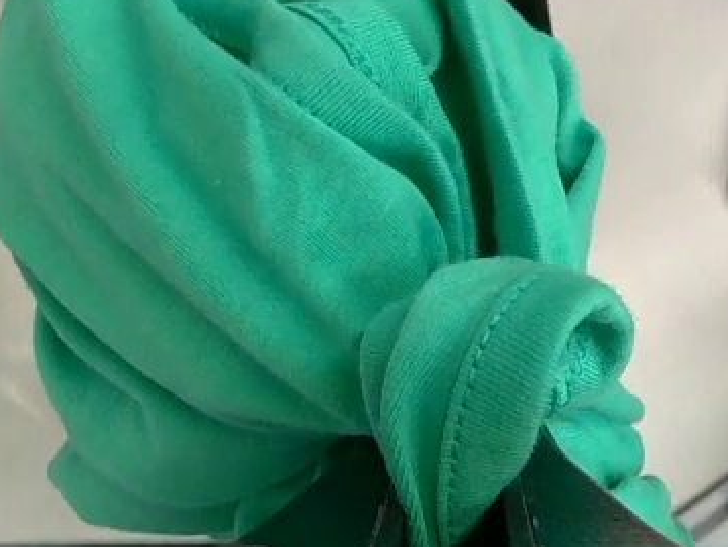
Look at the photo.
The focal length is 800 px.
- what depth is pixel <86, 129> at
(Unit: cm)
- 11.0 cm
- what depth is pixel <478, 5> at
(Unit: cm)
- 12.3 cm
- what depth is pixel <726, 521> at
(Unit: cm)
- 49.2 cm
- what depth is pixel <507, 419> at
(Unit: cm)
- 8.8 cm
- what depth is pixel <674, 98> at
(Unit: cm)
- 59.4 cm
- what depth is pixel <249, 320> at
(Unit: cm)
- 10.5 cm
